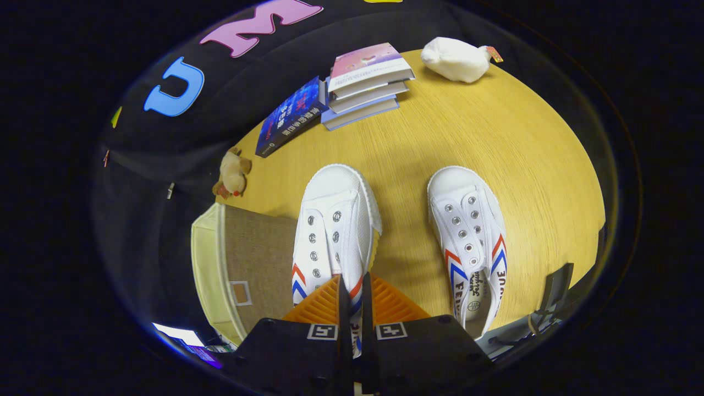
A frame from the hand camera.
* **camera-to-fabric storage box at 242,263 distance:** 190mm
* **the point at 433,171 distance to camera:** 250mm
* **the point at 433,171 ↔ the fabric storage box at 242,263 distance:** 308mm
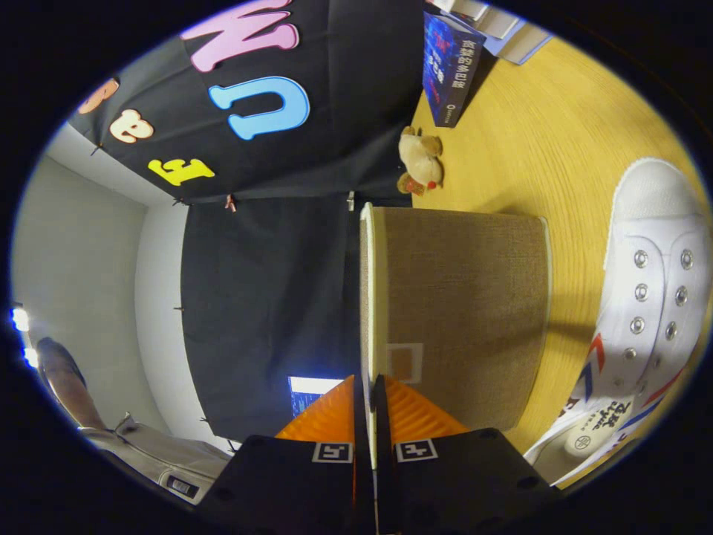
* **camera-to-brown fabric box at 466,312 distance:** 166mm
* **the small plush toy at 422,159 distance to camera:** 475mm
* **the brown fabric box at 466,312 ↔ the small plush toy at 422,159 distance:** 444mm
